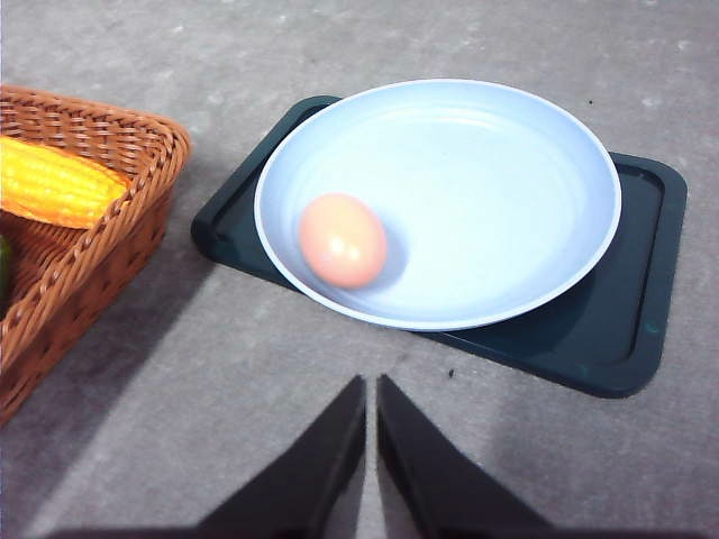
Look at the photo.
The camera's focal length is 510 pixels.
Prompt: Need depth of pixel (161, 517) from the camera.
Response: approx. 0.217 meters

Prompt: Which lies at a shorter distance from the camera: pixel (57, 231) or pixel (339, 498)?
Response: pixel (339, 498)

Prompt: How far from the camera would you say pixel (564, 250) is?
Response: approx. 0.265 meters

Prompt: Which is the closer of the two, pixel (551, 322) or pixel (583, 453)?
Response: pixel (583, 453)

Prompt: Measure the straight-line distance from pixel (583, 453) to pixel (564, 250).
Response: approx. 0.100 meters

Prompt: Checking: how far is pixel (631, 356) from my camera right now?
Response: approx. 0.235 meters

